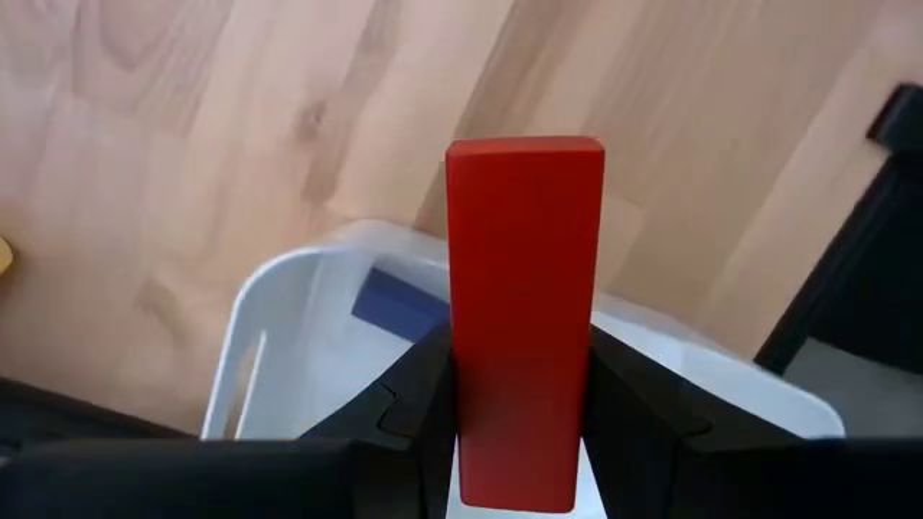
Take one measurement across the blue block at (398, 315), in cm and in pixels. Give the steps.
Real size ≈ 2.3 cm
Opposite edges: (390, 332), (413, 286)
Apparent size = √((413 - 390)² + (332 - 286)²) = 51 px
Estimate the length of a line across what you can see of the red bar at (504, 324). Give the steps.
Real size ≈ 2.4 cm
Opposite edges: (452, 324), (589, 324)
Apparent size = 589 - 452 = 137 px
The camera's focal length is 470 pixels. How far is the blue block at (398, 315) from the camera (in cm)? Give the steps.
Depth = focal length × real size / apparent size = 470 × 2.3 / 51 = 21.2 cm
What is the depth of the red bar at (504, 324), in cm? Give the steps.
Depth = focal length × real size / apparent size = 470 × 2.4 / 137 = 8.2 cm
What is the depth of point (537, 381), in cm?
8.5
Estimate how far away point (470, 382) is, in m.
0.087
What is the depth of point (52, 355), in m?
0.201
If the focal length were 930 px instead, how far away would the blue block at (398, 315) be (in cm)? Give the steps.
Depth = focal length × real size / apparent size = 930 × 2.3 / 51 = 41.9 cm
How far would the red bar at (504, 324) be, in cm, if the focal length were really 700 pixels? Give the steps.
Depth = focal length × real size / apparent size = 700 × 2.4 / 137 = 12.3 cm
